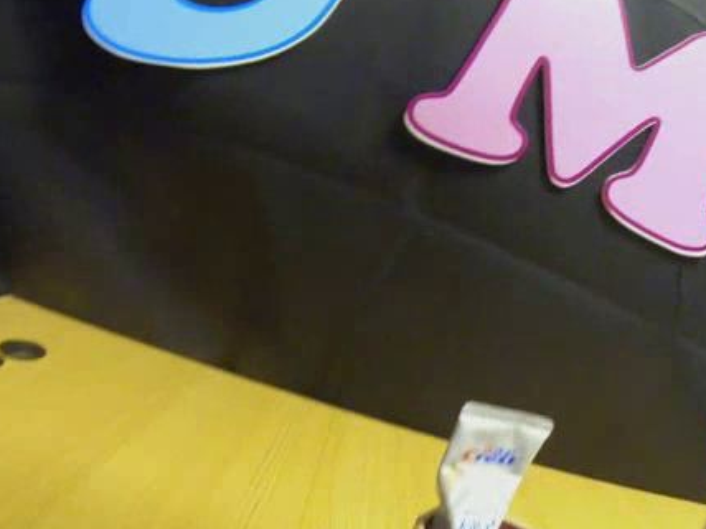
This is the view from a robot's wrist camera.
Q: depth of point (x=291, y=294)
(in cm) Number only.
A: 53.4
Q: Less than 30 cm between the lens and point (x=355, y=91)?
A: no
Q: From where this photo was taken, how far away is point (x=117, y=152)? (in cm) Number only.
A: 50.1
Q: What depth would a depth sensor at the camera report for point (x=619, y=198)? (in cm) Number only.
A: 47.5
Q: I want to know how far point (x=347, y=435) is from the camera. (in cm) Number only.
A: 49.3
Q: Depth to point (x=520, y=299), please. (in cm) Number only.
A: 51.1
Q: Could you estimate how far point (x=538, y=496) is from the camera? (in cm) Number only.
A: 45.7
Q: need distance point (x=355, y=91) to point (x=117, y=152)
(in cm) Number only.
A: 24.4
